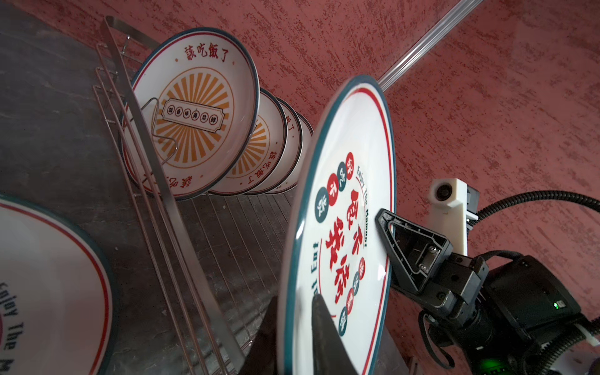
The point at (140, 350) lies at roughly 7 inches from the camera.
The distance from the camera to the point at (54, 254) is 7 inches.
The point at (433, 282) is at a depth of 8 inches.
